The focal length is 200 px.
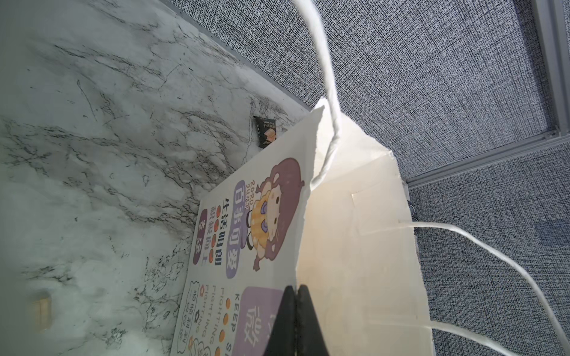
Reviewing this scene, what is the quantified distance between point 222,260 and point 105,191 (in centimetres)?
20.4

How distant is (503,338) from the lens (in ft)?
1.855

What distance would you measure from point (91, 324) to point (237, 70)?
47.7 cm

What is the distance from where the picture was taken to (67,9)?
31.7 cm

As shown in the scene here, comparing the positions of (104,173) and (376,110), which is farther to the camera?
(376,110)

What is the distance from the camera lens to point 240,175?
0.208 meters

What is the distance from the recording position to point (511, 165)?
0.681m

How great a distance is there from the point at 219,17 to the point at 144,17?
0.149 m

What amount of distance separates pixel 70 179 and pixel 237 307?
27.1cm

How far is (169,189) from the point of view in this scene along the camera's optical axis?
1.041ft

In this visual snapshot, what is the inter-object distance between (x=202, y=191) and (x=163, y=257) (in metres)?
0.107

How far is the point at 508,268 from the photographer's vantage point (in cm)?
60.4

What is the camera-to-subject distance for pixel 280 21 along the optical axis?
0.460 m

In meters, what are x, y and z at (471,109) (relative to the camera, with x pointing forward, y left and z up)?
(0.589, -0.565, 0.195)

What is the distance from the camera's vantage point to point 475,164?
75.1 cm

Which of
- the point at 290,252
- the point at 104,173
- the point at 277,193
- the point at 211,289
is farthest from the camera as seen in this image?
the point at 104,173

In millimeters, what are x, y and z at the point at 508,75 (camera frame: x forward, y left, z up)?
(499, -573, 247)

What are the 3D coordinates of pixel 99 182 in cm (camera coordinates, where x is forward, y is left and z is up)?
(27.2, 24.3, -0.5)

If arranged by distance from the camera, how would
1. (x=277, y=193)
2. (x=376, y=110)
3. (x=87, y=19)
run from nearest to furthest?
(x=277, y=193), (x=87, y=19), (x=376, y=110)

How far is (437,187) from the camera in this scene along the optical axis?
837 millimetres

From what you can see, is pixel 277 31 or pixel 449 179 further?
pixel 449 179

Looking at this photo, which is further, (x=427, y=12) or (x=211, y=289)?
(x=427, y=12)

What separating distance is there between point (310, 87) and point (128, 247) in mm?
537
